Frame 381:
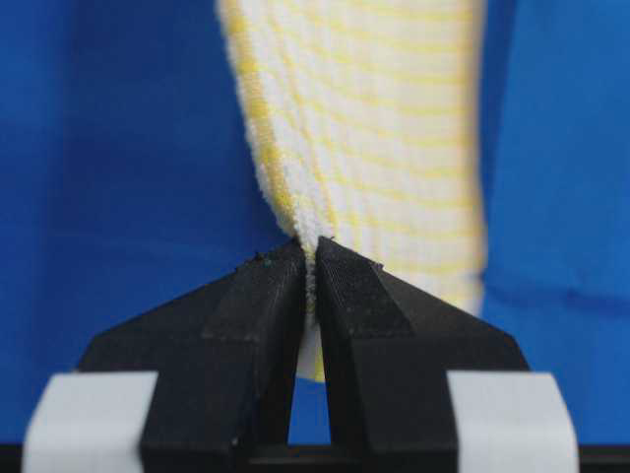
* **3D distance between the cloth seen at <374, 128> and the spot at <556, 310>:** 0.11m
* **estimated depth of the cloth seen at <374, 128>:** 0.26m
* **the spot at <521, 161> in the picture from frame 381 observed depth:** 0.27m
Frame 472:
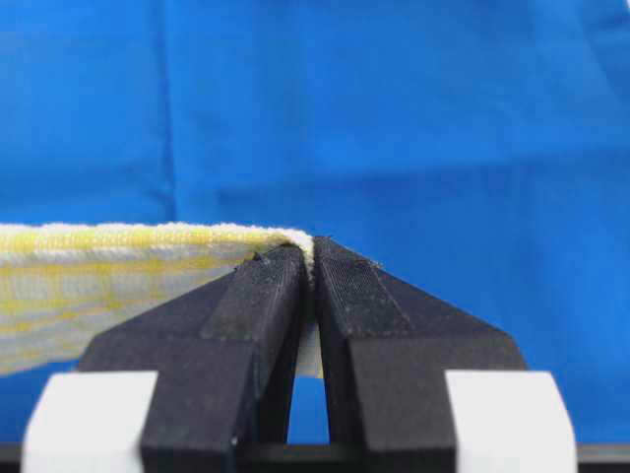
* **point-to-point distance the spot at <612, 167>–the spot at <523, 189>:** 0.05m
